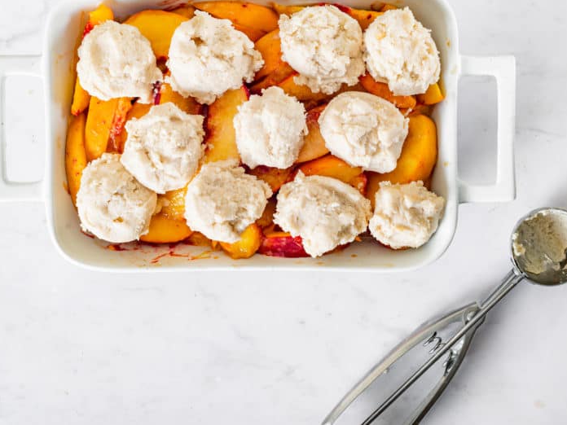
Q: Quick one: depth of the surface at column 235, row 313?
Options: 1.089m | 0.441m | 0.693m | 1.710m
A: 0.693m
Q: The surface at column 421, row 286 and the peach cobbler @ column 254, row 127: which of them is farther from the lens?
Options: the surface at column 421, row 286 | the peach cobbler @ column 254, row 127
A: the surface at column 421, row 286
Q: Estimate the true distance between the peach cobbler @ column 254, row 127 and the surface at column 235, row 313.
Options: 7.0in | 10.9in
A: 7.0in
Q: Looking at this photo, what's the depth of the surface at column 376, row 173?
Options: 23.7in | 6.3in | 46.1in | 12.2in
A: 23.7in
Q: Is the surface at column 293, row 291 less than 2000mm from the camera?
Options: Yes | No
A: Yes
